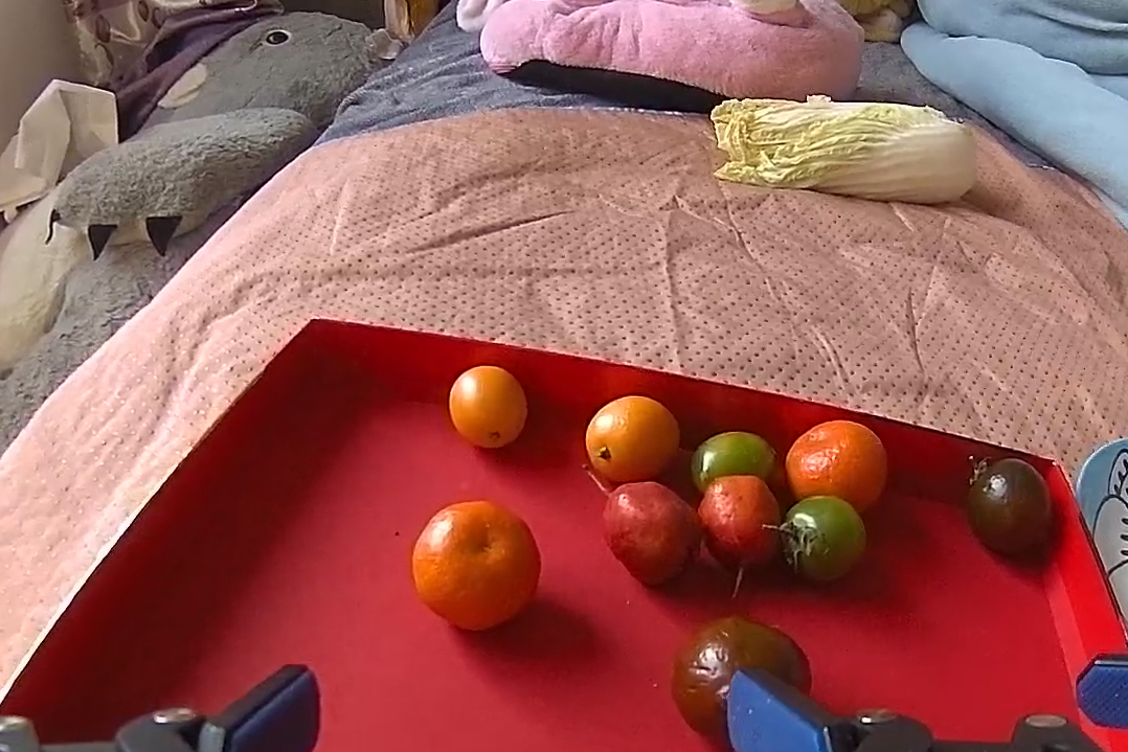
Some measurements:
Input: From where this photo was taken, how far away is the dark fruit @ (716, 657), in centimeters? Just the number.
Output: 20.3
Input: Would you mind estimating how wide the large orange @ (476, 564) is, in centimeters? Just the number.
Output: 4.0
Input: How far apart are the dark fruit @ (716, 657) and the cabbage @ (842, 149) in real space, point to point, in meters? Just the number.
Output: 0.452
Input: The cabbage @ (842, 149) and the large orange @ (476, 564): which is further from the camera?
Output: cabbage
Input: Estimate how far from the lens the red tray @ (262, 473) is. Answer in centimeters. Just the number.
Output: 29.0
